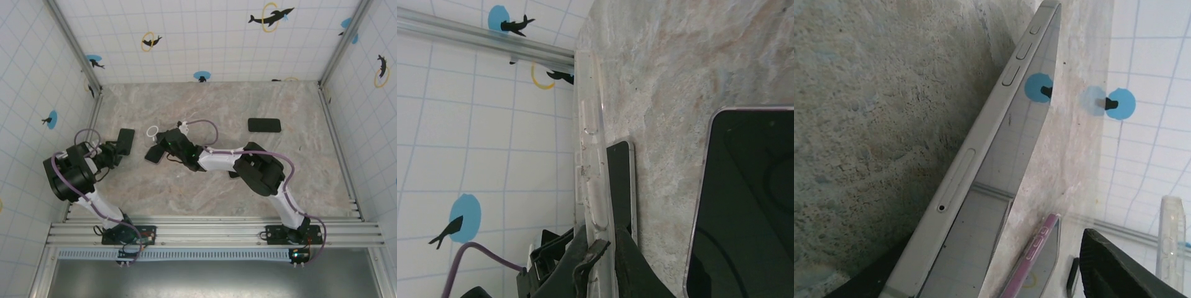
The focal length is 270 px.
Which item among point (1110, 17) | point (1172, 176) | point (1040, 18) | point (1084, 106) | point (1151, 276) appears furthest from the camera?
point (1172, 176)

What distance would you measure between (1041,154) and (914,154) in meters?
0.14

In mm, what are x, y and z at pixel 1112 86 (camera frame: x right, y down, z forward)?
(237, -124, 524)

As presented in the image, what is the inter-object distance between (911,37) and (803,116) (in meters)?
0.04

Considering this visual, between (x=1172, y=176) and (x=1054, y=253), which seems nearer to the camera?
(x=1054, y=253)

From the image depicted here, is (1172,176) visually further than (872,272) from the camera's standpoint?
Yes

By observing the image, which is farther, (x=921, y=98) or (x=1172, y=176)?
(x=1172, y=176)

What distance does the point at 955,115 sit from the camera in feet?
0.33

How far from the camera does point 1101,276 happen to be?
0.248 ft

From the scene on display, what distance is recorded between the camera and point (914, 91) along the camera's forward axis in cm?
8.1

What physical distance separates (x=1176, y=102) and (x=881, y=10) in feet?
1.87

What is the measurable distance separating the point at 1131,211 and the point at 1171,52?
0.61 metres

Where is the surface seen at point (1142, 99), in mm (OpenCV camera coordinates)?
(296, -98, 518)

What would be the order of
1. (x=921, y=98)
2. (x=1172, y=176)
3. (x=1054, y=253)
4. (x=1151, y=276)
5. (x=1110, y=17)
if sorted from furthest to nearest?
(x=1172, y=176) → (x=1110, y=17) → (x=1054, y=253) → (x=921, y=98) → (x=1151, y=276)

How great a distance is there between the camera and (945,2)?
3.36 inches

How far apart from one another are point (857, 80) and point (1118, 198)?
91.2 cm

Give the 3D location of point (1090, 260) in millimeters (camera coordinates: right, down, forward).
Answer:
(31, 36, 84)

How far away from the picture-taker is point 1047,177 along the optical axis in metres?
0.24

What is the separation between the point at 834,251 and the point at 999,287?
144 mm

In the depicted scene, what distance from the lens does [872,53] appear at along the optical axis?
0.219 feet

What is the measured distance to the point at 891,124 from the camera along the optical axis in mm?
76

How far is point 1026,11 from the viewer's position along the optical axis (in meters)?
0.14

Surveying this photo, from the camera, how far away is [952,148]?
0.10 meters
